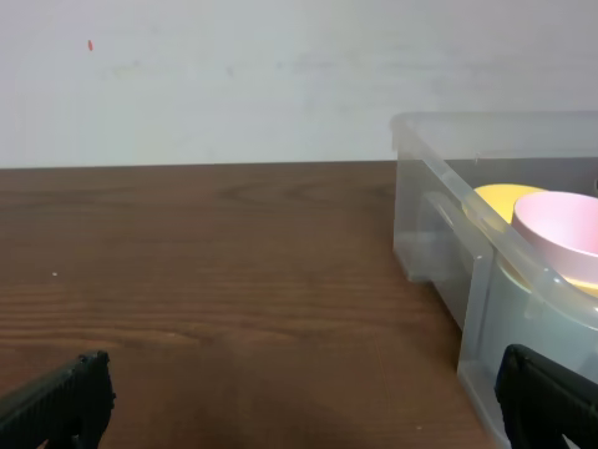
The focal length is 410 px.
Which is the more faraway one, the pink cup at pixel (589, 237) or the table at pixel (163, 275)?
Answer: The table
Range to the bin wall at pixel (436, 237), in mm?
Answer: 321mm
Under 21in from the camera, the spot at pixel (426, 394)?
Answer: Yes
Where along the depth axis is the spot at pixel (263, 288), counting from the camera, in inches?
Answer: 14.7in
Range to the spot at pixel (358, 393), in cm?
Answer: 28.1cm
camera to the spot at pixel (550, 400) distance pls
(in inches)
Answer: 2.9in
